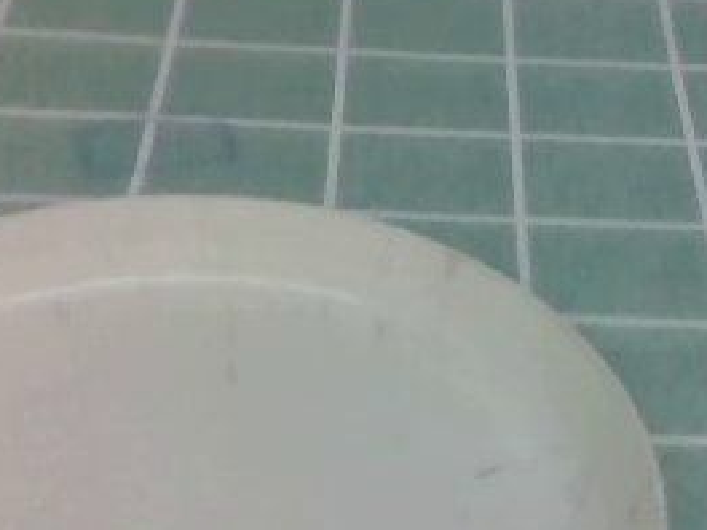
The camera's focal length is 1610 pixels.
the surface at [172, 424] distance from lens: 0.34 meters.
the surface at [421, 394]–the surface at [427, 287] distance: 0.03 meters.
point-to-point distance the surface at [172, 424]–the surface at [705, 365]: 0.12 meters.
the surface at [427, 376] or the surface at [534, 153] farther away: The surface at [534, 153].
